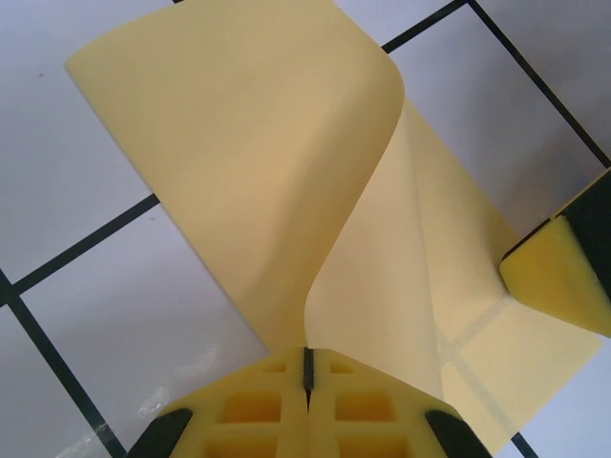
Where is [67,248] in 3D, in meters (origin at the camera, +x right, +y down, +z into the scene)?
(-0.074, 0.005, 0.118)

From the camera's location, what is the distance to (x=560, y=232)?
0.327 feet

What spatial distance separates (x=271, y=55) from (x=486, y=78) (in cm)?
8.5

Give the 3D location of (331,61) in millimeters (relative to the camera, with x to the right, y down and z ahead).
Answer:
(11, -64, 141)

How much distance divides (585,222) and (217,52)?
0.418ft

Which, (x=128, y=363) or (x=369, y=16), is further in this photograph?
(x=369, y=16)

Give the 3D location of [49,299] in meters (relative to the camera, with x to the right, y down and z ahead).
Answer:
(-0.078, 0.021, 0.115)

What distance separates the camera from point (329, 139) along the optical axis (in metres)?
0.14

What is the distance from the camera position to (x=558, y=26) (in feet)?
0.52

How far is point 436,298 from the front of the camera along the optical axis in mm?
130

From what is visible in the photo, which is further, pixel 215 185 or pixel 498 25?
pixel 498 25

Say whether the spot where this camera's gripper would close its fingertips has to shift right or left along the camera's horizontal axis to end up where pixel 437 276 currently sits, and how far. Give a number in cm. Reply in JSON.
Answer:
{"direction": "right", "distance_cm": 4.5}

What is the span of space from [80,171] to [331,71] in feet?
0.31

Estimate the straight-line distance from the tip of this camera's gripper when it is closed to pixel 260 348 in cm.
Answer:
3.0

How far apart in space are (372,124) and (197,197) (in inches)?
2.68

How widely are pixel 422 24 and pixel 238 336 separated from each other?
0.452 ft

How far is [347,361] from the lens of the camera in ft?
0.27

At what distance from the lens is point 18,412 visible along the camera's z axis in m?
0.11

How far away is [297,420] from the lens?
0.06 metres

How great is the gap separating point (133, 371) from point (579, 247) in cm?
13.0

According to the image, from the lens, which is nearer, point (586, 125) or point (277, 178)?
point (277, 178)

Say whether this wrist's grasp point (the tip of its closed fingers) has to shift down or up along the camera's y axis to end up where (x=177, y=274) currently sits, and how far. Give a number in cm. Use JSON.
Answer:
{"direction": "up", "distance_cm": 2.0}

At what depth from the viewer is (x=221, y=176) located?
0.13m

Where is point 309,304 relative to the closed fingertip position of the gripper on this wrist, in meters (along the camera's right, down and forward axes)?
(0.001, -0.010, 0.029)

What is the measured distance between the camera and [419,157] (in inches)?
5.46
